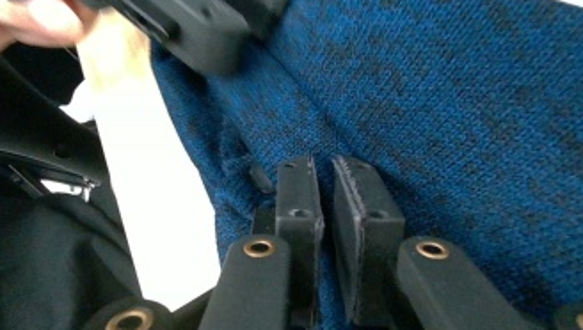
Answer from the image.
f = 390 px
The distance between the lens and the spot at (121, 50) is 23.4 cm.
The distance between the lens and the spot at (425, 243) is 7.3 cm.
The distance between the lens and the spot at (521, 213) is 8.3 cm.
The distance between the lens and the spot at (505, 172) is 8.6 cm.
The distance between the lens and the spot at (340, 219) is 9.2 cm.
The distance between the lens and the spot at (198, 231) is 16.1 cm.
